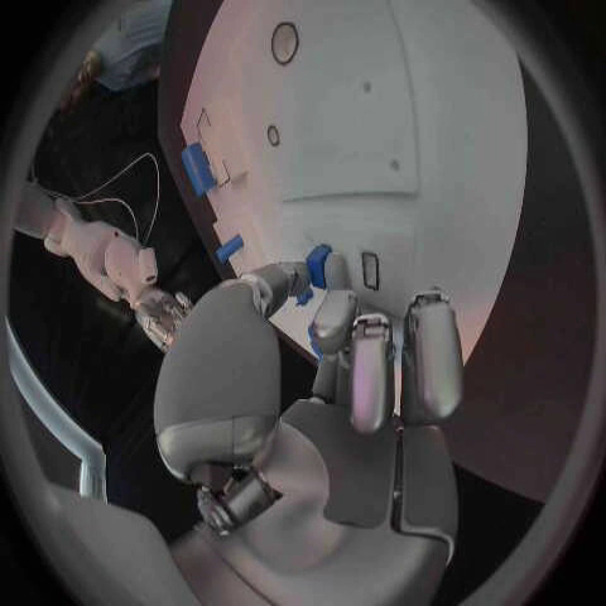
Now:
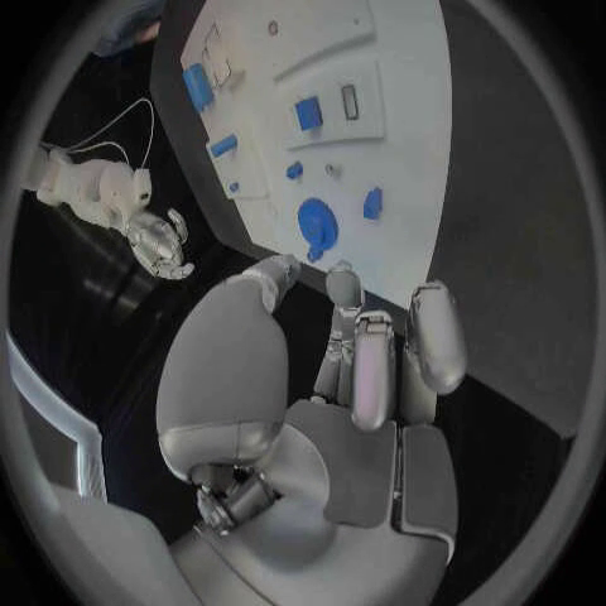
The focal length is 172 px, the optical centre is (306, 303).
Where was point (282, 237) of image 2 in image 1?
[293, 330]
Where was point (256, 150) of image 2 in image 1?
[265, 257]
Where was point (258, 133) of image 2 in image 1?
[265, 243]
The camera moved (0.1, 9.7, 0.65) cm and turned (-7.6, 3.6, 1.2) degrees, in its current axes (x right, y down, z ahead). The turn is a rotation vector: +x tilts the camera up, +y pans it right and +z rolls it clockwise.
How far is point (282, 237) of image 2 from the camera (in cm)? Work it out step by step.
Match in image 1: (293, 330)
Lens distortion: too large to triangulate
Depth by eye ≈ 31.2 cm
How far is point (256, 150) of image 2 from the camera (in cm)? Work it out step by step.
Match in image 1: (265, 257)
Lens distortion: too large to triangulate
Depth by eye ≈ 20.1 cm
